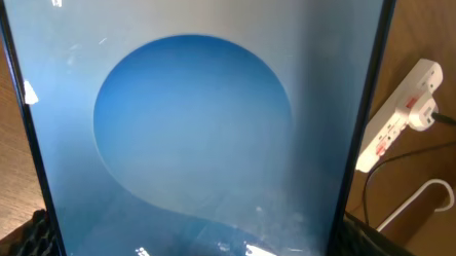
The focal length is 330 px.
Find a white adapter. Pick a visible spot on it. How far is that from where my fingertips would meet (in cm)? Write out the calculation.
Where the fingertips would meet: pixel (193, 230), depth: about 9.5 cm
White adapter: pixel (408, 109), depth: about 51.3 cm
Forward = object depth - fingertip depth = 51.3 - 9.5 = 41.8 cm
Right of the fingertips: about 32.8 cm
Down from the fingertips: about -3.8 cm
Distance = sqrt(forward^2 + right^2 + down^2) = sqrt(41.8^2 + 32.8^2 + (-3.8)^2) = 53.3 cm
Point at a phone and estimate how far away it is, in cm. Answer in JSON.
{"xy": [193, 33], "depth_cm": 7.4}
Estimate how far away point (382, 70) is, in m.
0.512
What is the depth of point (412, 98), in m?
0.514
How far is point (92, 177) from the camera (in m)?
0.086
